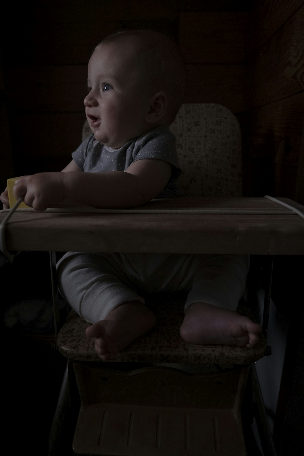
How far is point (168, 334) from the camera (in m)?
0.600
